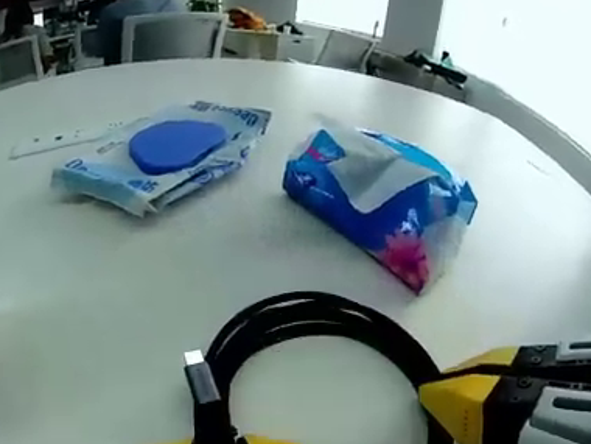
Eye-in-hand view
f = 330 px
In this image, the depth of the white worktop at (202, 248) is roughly 20.9 cm.
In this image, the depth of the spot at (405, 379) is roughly 16.0 cm.
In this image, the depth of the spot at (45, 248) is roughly 17.9 cm.
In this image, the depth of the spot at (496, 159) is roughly 64.1 cm.
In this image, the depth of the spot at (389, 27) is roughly 274.4 cm.
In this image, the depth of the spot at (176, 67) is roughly 71.3 cm.
